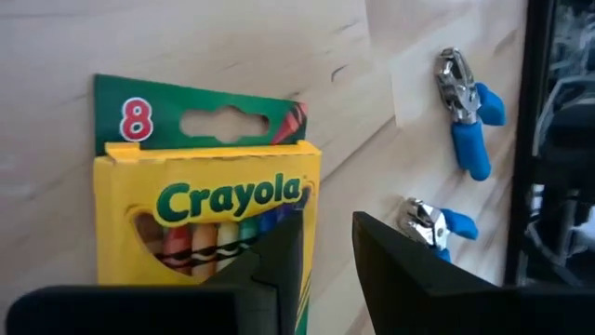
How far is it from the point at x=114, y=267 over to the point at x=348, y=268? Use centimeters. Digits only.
11.6
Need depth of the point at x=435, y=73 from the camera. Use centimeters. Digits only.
19.5
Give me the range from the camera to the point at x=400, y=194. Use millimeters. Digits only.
188
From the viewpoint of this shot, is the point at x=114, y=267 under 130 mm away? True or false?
true
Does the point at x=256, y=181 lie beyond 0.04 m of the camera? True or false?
true
